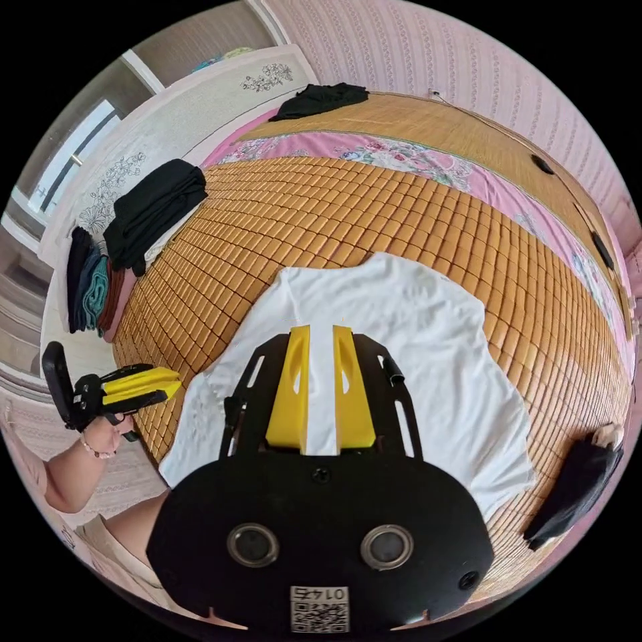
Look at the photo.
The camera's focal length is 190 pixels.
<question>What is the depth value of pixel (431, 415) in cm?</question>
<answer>20.8 centimetres</answer>
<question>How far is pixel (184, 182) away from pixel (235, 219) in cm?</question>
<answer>22.7 centimetres</answer>
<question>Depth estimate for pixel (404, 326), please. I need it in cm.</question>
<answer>24.4 centimetres</answer>
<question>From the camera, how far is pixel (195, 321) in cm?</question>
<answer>33.5 centimetres</answer>
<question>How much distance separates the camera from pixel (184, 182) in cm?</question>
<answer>35.3 centimetres</answer>
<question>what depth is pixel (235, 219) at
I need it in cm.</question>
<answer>40.0 centimetres</answer>
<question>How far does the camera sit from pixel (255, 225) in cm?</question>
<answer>37.0 centimetres</answer>
